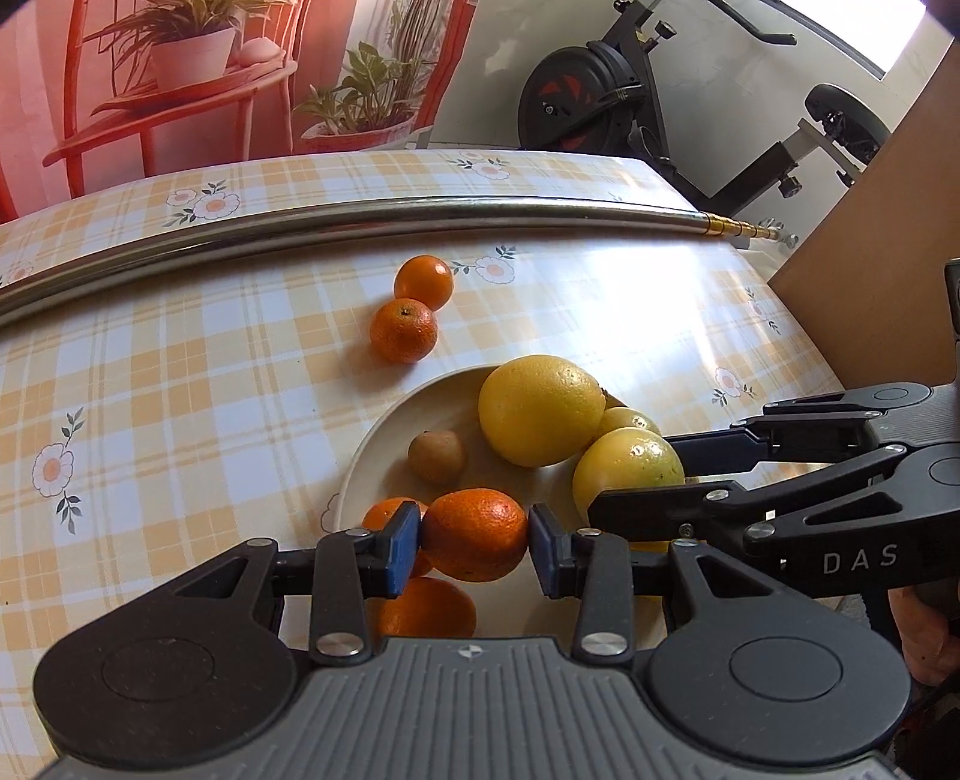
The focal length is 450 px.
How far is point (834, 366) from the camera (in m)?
0.447
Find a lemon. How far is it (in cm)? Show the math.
Pixel: (541, 407)
Edges: (485, 436), (595, 381)
Apparent size = √((595 - 485)² + (436 - 381)²) = 123 px
Actual size ≈ 6.0 cm
Depth = focal length × actual size / apparent size = 450 × 6.0 / 123 = 22.0 cm
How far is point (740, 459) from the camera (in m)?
0.161
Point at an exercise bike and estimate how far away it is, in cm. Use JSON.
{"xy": [591, 98], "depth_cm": 98.8}
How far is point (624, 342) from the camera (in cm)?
32.1
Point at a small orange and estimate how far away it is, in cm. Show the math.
Pixel: (425, 280)
Edges: (399, 271), (452, 290)
Apparent size = √((452 - 399)² + (290 - 271)²) = 56 px
Actual size ≈ 3.4 cm
Depth = focal length × actual size / apparent size = 450 × 3.4 / 56 = 27.3 cm
